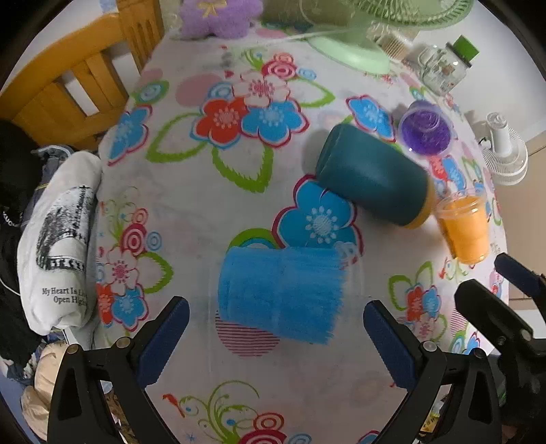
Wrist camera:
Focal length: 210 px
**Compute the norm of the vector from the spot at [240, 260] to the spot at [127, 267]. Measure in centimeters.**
It comes to 11.6cm.

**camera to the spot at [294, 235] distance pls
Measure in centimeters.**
Around 18.0cm.

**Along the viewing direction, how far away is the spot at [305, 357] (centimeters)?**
Depth: 16.3cm.

